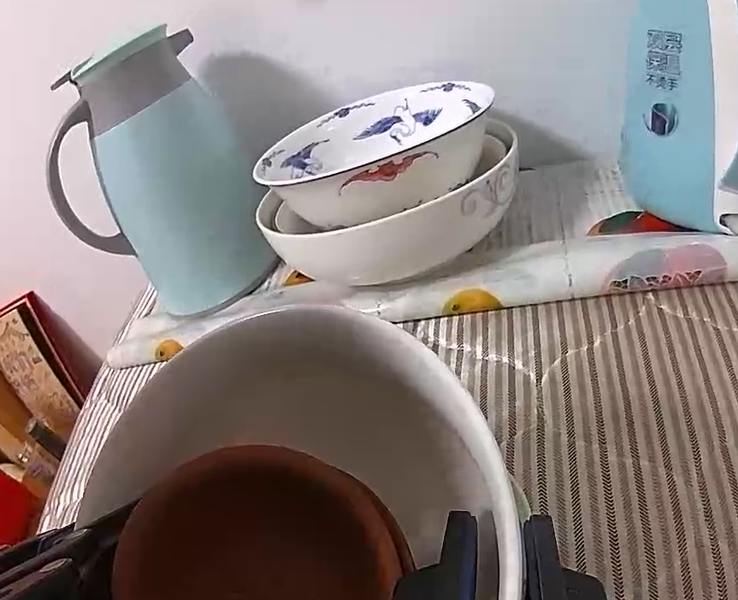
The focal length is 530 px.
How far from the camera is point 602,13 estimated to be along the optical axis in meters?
0.363

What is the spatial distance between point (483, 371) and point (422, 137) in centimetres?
22.4

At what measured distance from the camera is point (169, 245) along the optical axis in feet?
1.343

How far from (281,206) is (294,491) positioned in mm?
306

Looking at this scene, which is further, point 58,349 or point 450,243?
point 58,349

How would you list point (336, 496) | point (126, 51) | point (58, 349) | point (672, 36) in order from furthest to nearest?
point (58, 349) > point (126, 51) > point (672, 36) > point (336, 496)

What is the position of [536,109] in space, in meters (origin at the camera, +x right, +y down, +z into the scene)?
(0.138, -0.174, 0.431)

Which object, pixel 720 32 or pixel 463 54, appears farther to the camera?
pixel 463 54

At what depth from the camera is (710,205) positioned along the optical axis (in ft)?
0.955

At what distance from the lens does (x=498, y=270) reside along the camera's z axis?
1.069 feet

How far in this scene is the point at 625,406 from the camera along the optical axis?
0.246 meters

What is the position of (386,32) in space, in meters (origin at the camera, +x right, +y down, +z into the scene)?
(0.002, -0.230, 0.414)

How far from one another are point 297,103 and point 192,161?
125mm

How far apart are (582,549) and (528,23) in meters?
0.394

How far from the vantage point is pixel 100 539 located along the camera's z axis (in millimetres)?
116

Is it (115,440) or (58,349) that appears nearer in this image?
(115,440)

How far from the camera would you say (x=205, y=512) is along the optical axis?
4.74 inches

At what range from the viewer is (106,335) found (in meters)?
0.713

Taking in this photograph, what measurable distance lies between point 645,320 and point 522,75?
250mm

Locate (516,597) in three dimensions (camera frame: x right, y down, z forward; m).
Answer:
(0.022, 0.047, 0.072)

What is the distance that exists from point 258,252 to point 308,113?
13.7cm

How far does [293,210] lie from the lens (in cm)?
39.0

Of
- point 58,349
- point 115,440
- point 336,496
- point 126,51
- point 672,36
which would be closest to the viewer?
point 336,496
